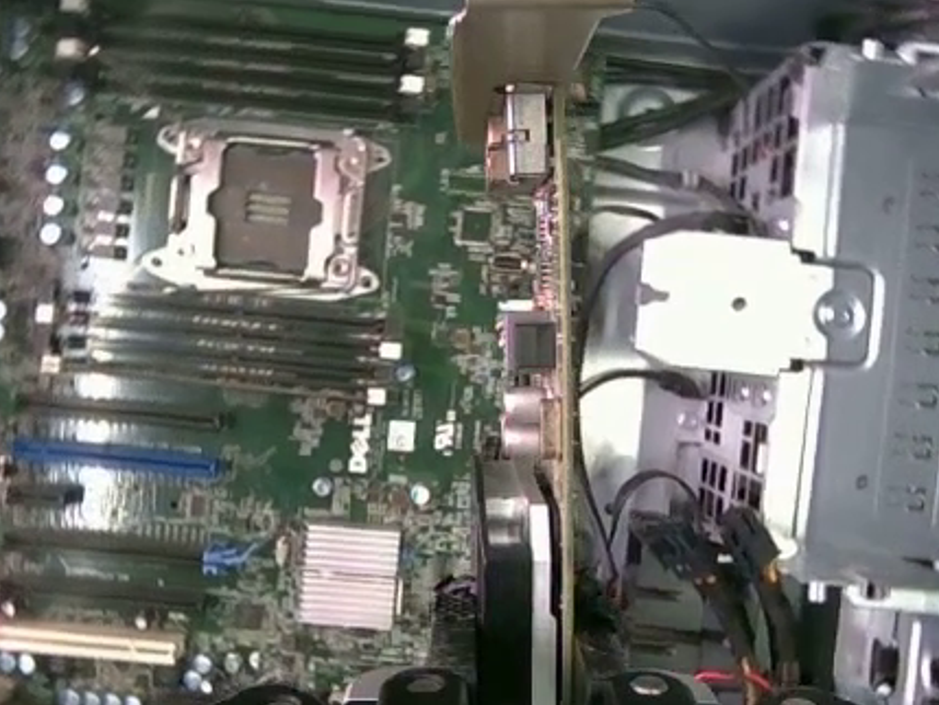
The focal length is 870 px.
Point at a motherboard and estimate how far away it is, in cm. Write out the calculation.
Pixel: (228, 272)
Edges: (192, 698), (238, 3)
Apparent size = √((238 - 192)² + (698 - 3)²) = 697 px
Real size ≈ 30.8 cm
Depth = focal length · real size / apparent size = 870 · 30.8 / 697 = 38.4 cm
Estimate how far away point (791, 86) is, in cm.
32.6
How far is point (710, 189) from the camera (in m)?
0.394
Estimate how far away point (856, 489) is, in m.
0.310
